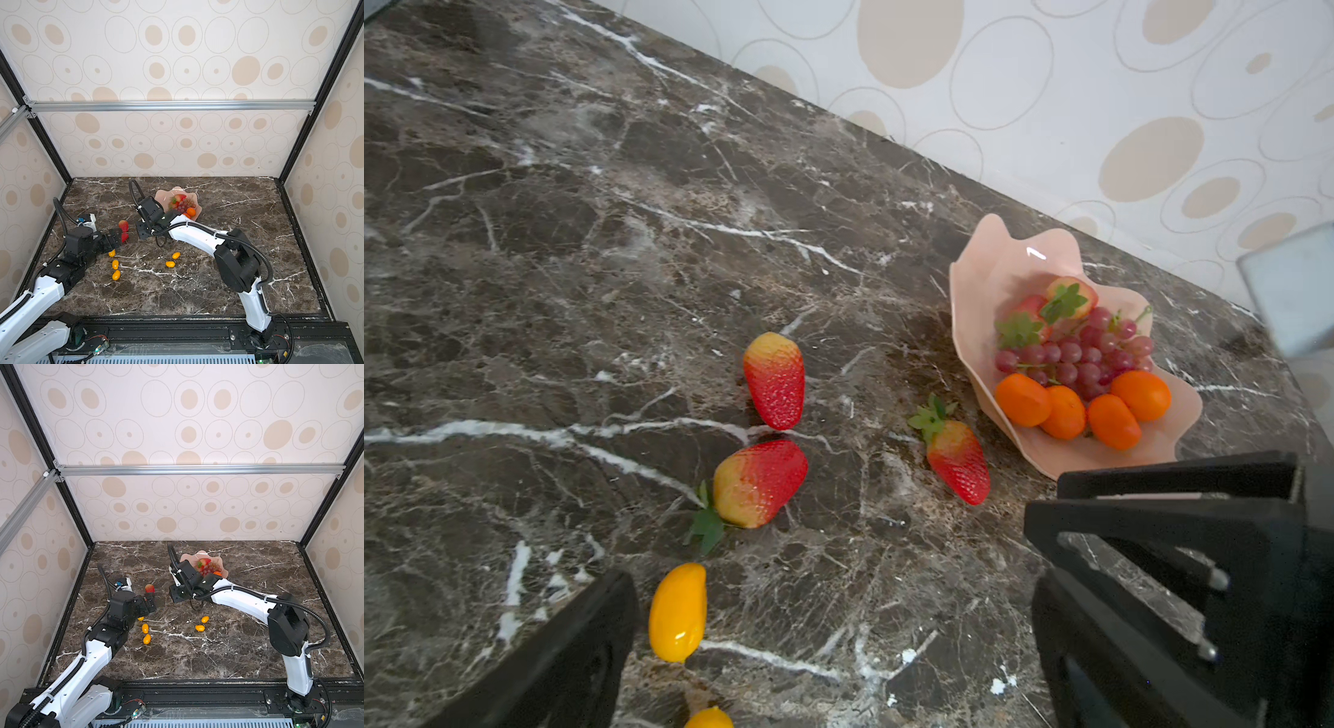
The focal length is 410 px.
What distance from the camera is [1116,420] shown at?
34.2cm

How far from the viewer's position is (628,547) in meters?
0.210

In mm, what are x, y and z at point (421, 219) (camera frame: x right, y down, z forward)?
(-262, -83, 238)

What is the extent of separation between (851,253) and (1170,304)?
0.493 m

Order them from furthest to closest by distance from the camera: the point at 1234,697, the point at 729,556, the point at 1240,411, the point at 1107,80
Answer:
1. the point at 1240,411
2. the point at 1107,80
3. the point at 729,556
4. the point at 1234,697

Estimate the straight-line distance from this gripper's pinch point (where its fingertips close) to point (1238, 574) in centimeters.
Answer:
11.4

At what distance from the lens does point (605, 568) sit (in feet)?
0.663

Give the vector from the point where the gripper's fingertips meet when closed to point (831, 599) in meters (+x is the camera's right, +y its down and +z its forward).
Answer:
(-0.006, 0.079, 0.146)

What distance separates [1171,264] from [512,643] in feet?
2.675

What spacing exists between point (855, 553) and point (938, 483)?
0.270 ft

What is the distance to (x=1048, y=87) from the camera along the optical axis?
1.494 feet

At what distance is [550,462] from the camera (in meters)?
0.212

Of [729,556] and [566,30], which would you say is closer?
[729,556]

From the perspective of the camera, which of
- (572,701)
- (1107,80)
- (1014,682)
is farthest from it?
(1107,80)

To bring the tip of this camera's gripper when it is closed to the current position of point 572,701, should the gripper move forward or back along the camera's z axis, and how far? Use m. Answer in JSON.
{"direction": "back", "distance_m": 0.019}

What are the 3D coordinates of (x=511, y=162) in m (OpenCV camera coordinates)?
(-0.240, -0.133, 0.277)

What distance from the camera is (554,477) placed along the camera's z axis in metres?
0.209

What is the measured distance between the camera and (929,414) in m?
0.303

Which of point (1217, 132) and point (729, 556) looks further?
point (1217, 132)

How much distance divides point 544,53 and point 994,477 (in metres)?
0.496

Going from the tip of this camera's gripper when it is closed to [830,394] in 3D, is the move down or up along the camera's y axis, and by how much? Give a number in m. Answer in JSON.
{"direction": "up", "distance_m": 0.030}

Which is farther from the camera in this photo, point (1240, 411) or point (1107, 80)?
point (1240, 411)

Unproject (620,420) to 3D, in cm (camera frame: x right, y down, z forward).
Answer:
(-13.5, 3.1, 23.5)

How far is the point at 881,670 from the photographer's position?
9.22 inches

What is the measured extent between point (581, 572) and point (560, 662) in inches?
6.32

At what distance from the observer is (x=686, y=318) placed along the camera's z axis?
0.280 metres

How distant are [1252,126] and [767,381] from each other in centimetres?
61.1
